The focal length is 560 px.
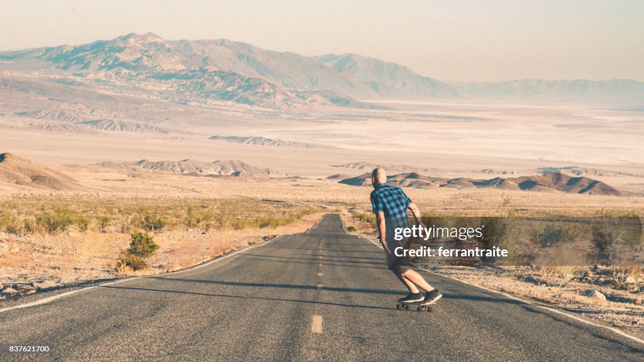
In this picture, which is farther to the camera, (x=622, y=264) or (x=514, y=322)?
(x=622, y=264)

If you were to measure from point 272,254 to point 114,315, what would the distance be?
14.0m

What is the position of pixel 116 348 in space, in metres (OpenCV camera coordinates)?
(-2.44, 1.99, 6.61)

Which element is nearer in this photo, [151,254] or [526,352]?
[526,352]

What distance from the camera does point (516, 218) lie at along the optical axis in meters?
27.9

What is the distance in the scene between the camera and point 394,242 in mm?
8734

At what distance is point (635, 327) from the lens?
361 inches

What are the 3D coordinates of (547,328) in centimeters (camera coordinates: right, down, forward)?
(349, 228, 862)

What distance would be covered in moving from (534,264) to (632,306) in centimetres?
846

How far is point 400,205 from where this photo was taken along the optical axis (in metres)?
8.70

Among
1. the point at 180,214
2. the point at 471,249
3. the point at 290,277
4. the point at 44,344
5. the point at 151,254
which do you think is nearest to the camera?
the point at 44,344

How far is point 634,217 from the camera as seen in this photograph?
29328 millimetres

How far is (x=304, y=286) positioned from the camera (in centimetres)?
1227

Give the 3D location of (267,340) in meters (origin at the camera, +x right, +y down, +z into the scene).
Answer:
(-0.71, 2.08, 7.23)

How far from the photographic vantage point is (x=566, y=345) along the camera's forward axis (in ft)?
24.8

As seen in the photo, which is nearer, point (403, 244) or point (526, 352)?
point (526, 352)

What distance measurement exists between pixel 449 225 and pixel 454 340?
26.4 metres

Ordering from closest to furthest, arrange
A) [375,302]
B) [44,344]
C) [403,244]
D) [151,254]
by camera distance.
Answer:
[44,344], [403,244], [375,302], [151,254]

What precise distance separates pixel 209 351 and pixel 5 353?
2234 mm

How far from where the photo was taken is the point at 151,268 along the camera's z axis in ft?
55.9

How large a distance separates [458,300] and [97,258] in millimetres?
13403

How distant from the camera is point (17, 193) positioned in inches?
3125

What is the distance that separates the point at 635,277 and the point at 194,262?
47.4 feet
